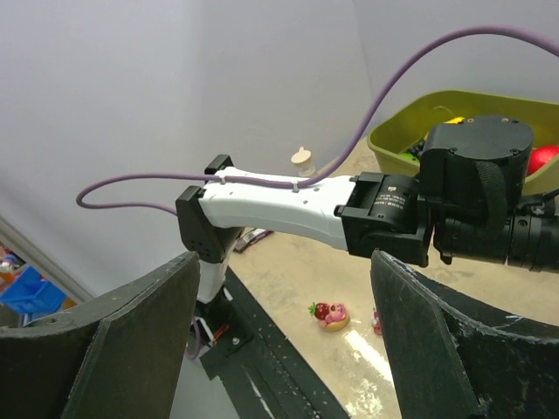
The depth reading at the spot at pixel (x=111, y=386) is 2.9 inches.
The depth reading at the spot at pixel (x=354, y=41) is 40.2 inches.
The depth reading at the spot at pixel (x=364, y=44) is 40.6 inches.
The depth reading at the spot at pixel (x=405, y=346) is 4.0 inches.
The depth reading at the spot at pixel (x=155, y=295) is 3.9 inches.
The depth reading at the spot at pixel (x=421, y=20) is 32.9 inches.
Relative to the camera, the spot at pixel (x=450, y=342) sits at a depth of 2.9 inches.
